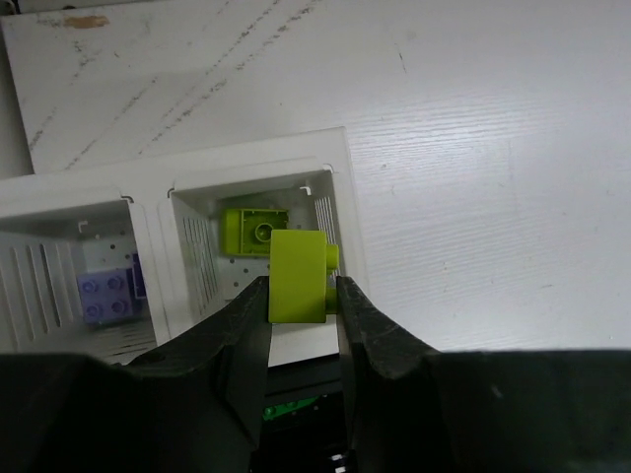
Question: Find the distance between the surface at 471,218 and the surface at 99,62. Report lengths in mm. Tell me briefly.
Answer: Best guess: 319 millimeters.

Question: What is the distance between the camera and the surface at 264,179? Report lengths in mm. Answer in a sentence.
Answer: The camera is 180 millimeters from the surface at 264,179.

Question: What distance separates the surface at 471,218 from the camera? Report lengths in mm. Answer in a sentence.
Answer: The surface at 471,218 sits about 328 millimeters away.

Question: How far into the scene is the surface at 99,62, counting from the camera? Report lengths in mm. Tell me briefly.
Answer: Looks like 286 millimeters.

Question: Order the surface at 498,340 and the surface at 150,14 by distance to the camera: which is closest? Answer in a sentence.
Answer: It looks like the surface at 150,14 is nearer.

Question: Guess how far the surface at 503,330 is from the lens. Report lengths in mm. Answer in a sentence.
Answer: The camera is 338 millimeters from the surface at 503,330.

Question: In the actual world, the surface at 264,179 is how far from the surface at 150,14? Report lengths in mm. Tell me briefly.
Answer: Roughly 206 millimeters in a straight line.

